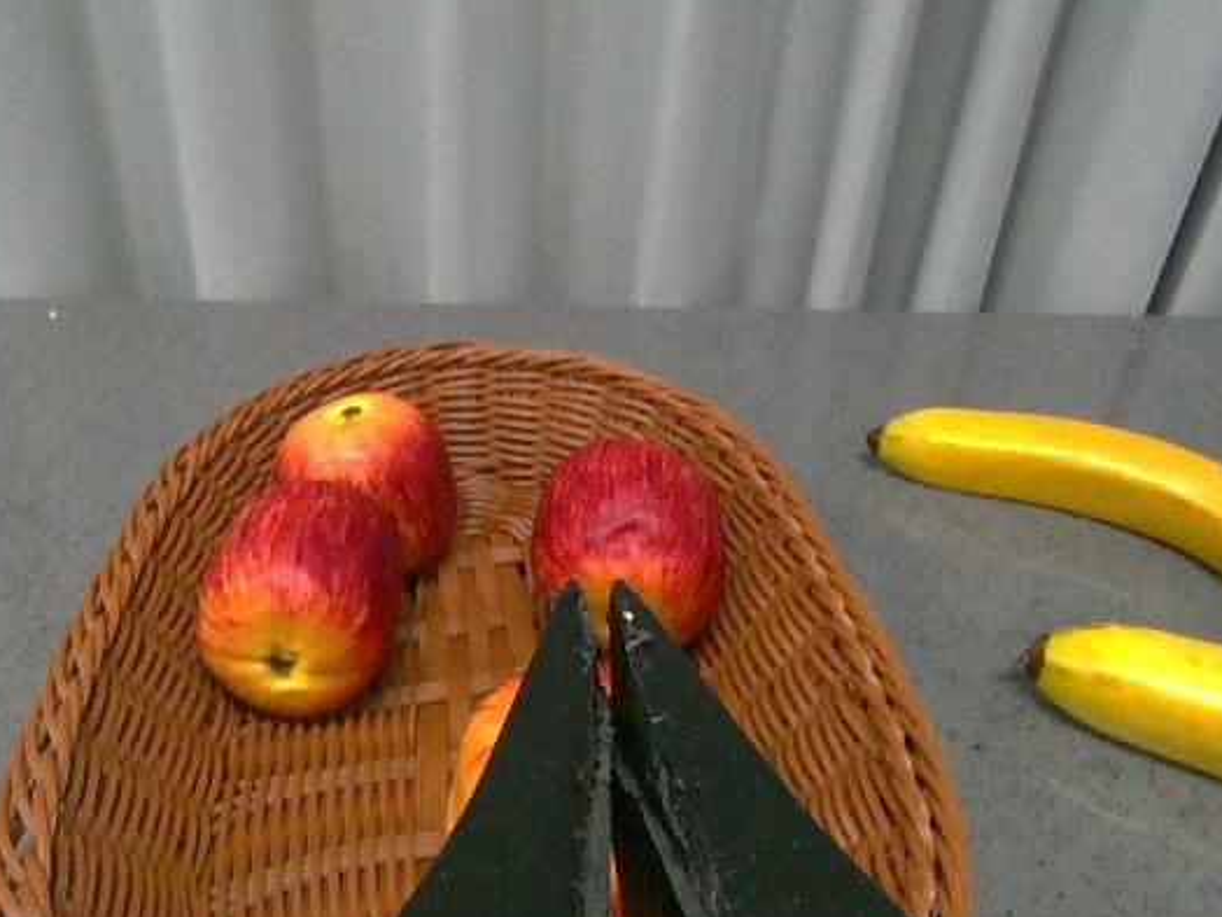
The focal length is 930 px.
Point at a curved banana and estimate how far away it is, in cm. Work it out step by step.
Pixel: (1160, 691)
Edges: (1126, 740), (1153, 632)
Span in pixels = √((1153 − 1126)² + (740 − 632)²) = 111 px
True span ≈ 3.8 cm
Distance from the camera = focal length × true span / span in pixels = 930 × 3.8 / 111 = 31.8 cm
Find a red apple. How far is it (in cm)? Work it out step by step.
Pixel: (626, 509)
Edges: (532, 543), (724, 543)
Span in pixels = 724 − 532 = 192 px
True span ≈ 6.5 cm
Distance from the camera = focal length × true span / span in pixels = 930 × 6.5 / 192 = 31.5 cm
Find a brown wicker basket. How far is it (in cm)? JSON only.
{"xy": [159, 817], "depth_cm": 26.3}
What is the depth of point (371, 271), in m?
0.668
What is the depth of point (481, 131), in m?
0.586
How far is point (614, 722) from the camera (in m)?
0.081
